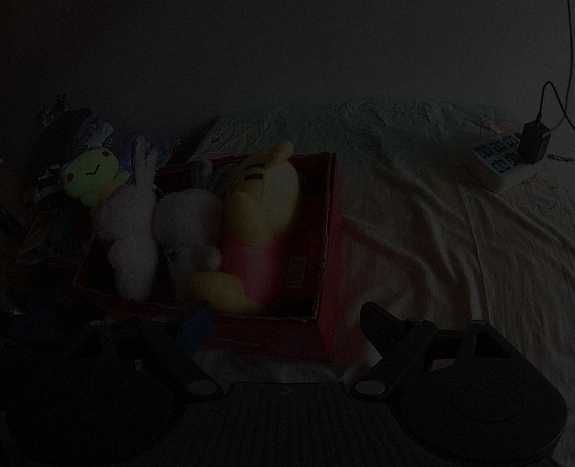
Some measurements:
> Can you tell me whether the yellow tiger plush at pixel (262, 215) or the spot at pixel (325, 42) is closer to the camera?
yellow tiger plush at pixel (262, 215)
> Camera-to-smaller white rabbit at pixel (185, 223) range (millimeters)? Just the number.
248
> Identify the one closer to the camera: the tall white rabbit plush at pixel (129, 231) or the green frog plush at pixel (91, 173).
tall white rabbit plush
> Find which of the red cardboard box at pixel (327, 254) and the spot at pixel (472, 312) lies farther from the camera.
spot at pixel (472, 312)
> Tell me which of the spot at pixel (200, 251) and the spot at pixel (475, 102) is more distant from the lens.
spot at pixel (475, 102)
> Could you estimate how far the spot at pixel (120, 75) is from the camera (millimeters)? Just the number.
629
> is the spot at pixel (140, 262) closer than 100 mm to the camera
Nope.
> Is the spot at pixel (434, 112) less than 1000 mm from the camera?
Yep.
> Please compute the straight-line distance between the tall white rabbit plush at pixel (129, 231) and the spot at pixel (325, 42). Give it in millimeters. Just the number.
537
